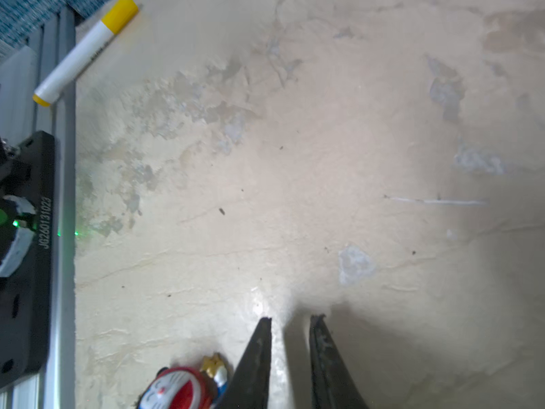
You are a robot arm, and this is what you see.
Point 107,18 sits 248 mm from the camera.
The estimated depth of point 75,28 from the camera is 301 mm.
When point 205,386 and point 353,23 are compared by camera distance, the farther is point 353,23.
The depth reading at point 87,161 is 210 mm.
